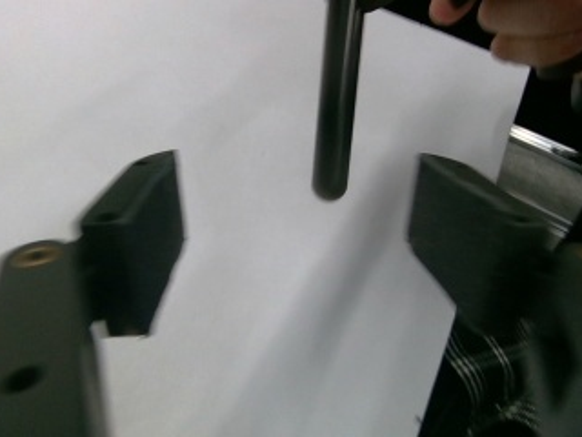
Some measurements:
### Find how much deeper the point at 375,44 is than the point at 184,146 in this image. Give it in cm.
Approx. 13.8 cm

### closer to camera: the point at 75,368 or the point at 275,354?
The point at 75,368

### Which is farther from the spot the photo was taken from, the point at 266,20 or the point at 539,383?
The point at 266,20

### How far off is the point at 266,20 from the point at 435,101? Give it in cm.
Approx. 18.4 cm

